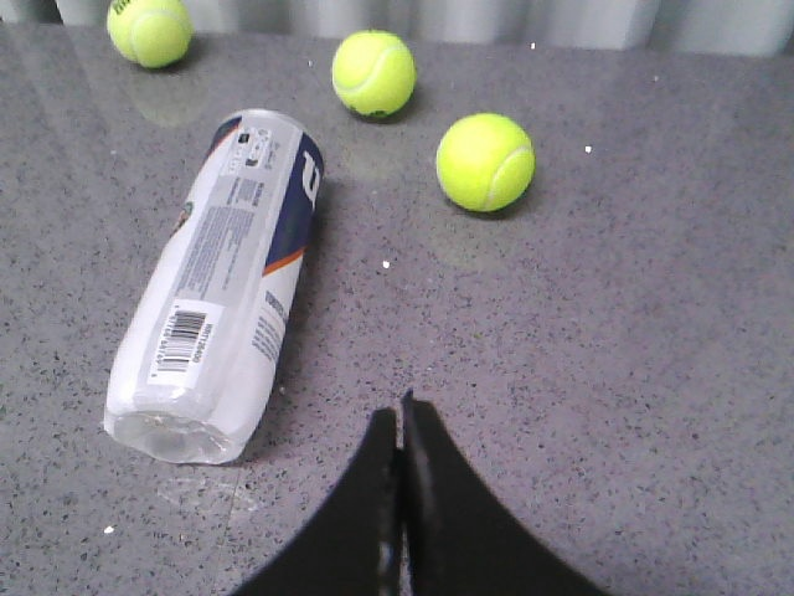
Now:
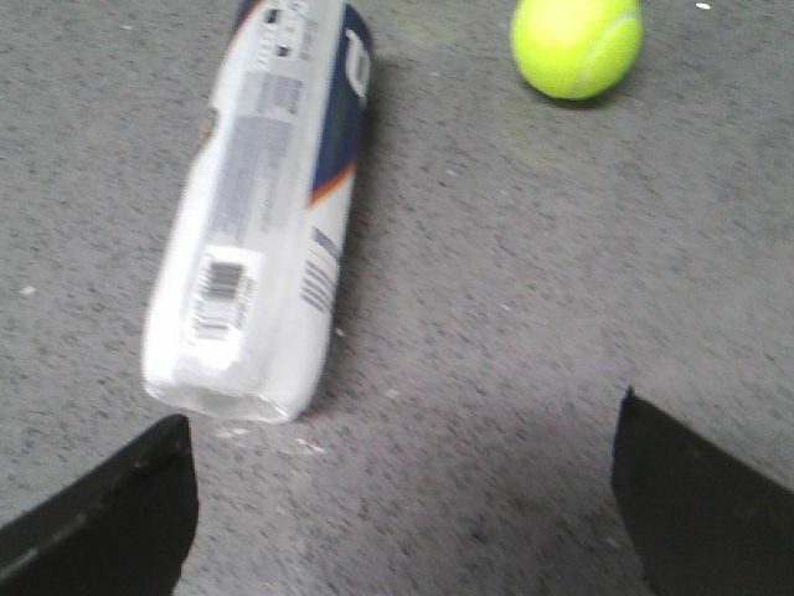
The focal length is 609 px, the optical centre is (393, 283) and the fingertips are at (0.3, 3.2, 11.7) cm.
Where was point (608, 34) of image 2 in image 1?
[508, 160]
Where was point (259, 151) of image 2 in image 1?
[224, 231]
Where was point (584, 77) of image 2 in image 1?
[492, 192]
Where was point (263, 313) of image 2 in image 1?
[219, 351]
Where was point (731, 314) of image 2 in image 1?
[616, 373]
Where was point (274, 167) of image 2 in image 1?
[237, 243]
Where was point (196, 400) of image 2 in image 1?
[148, 442]
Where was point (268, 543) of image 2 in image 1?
[205, 574]
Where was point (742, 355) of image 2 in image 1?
[626, 405]
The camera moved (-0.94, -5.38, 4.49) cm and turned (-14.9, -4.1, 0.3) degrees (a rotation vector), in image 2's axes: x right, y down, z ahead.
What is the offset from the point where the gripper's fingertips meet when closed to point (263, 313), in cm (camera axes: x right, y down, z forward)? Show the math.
Match in image 1: (219, 351)
Lens distortion: small
With the camera's turn undone = (219, 351) rotated by (14.9, 4.1, -0.3) degrees = (265, 193)
Disparity in y = 193 − 313 = -120 px
Pixels from centre = 193 − 283 = -90 px
Depth = (focal length × move down − pixels from centre × move ahead) / disparity = (609 × (-5.38) − (-90) × 4.49) / (-120) = (-3276.42 − (-404.1)) / (-120) = -2872.32 / (-120) = 23.9 cm
Right of the camera = (x − centre x) × depth / focal length = (263 − 393) × 23.9 / 609 = -5.1 cm
Down from the camera = (y − centre y) × depth / focal length = (313 − 283) × 23.9 / 609 = 1.2 cm
From the fingertips = (right, down, depth) − fingertips = (-5.1, 1.2, 23.9) − (0.3, 3.2, 11.7) = (-5.4, -2.0, 12.2) cm
Between the fingers? no
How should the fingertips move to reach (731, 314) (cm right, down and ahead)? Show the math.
Match in image 1: (616, 373)
Lens distortion: small
With the camera's turn undone = (616, 373) rotated by (14.9, 4.1, -0.3) degrees = (666, 213)
Disparity in y = 213 − 314 = -101 px
Pixels from centre = 213 − 283 = -70 px
Depth = (focal length × move down − pixels from centre × move ahead) / disparity = (609 × (-5.38) − (-70) × 4.49) / (-101) = (-3276.42 − (-314.3)) / (-101) = -2962.12 / (-101) = 29.3 cm
Right of the camera ≈ 16.0 cm
Down from the camera ≈ 1.5 cm
From the fingertips = (right, down, depth) − fingertips = (16.0, 1.5, 29.3) − (0.3, 3.2, 11.7) = (15.7, -1.7, 17.6) cm
Between the fingers? no
